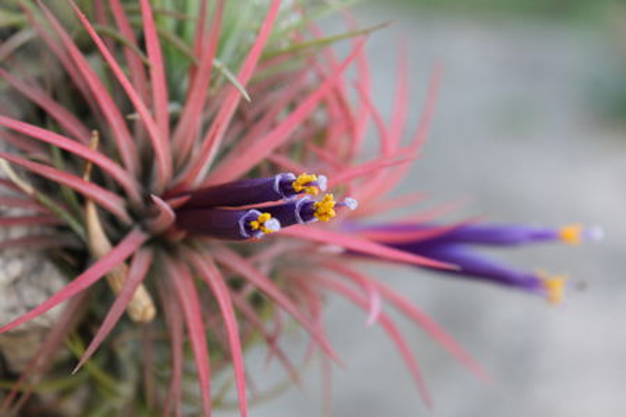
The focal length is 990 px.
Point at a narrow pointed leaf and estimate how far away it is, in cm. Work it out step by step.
Pixel: (120, 302)
Edge pixels: (74, 373), (149, 250)
Apparent size = sqrt((149 - 74)^2 + (373 - 250)^2) = 144 px
Actual size: about 2.8 cm
Depth = focal length * actual size / apparent size = 990 * 2.8 / 144 = 19.2 cm
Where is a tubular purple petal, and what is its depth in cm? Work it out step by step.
Pixel: (494, 232)
Edge pixels: (358, 227), (600, 235)
Apparent size = sqrt((600 - 358)^2 + (235 - 227)^2) = 242 px
Actual size: about 5.8 cm
Depth = focal length * actual size / apparent size = 990 * 5.8 / 242 = 23.7 cm
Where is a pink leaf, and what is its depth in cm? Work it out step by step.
Pixel: (360, 246)
Edge pixels: (281, 230), (454, 268)
Apparent size = sqrt((454 - 281)^2 + (268 - 230)^2) = 177 px
Actual size: about 3.6 cm
Depth = focal length * actual size / apparent size = 990 * 3.6 / 177 = 20.1 cm
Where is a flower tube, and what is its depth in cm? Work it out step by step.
Pixel: (256, 191)
Edge pixels: (185, 202), (326, 181)
Apparent size = sqrt((326 - 185)^2 + (202 - 181)^2) = 143 px
Actual size: about 2.7 cm
Depth = focal length * actual size / apparent size = 990 * 2.7 / 143 = 18.7 cm
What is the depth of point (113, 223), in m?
0.205
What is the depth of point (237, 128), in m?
0.217
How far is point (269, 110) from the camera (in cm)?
22.3
